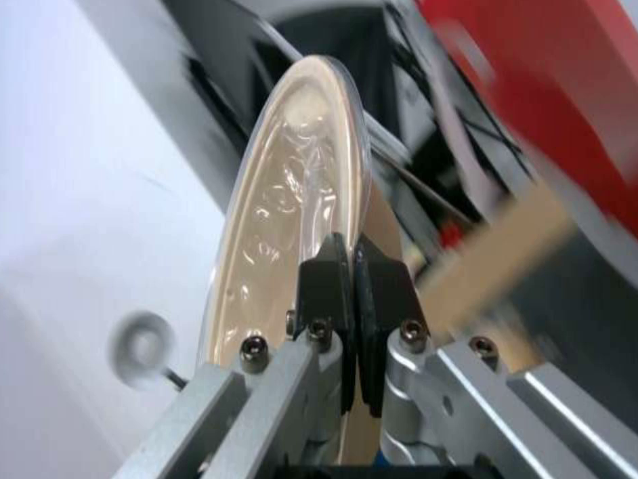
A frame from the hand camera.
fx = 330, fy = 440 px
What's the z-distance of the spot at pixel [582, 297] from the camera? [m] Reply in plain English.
It's about 0.406 meters away.
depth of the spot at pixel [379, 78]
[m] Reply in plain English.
Roughly 1.304 meters from the viewpoint.
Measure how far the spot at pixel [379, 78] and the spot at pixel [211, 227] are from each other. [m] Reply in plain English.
Somewhere around 0.794 meters.
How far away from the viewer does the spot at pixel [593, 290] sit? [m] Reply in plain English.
Roughly 0.398 meters.
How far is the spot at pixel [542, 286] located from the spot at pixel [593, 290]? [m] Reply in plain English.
Best guess: 0.090 meters.
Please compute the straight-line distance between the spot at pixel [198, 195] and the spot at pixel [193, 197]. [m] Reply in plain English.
My estimate is 0.014 meters.
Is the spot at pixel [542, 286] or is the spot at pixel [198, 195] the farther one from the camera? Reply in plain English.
The farther one is the spot at pixel [198, 195].
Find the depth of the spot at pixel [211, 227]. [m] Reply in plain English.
Estimated at 0.963 meters.
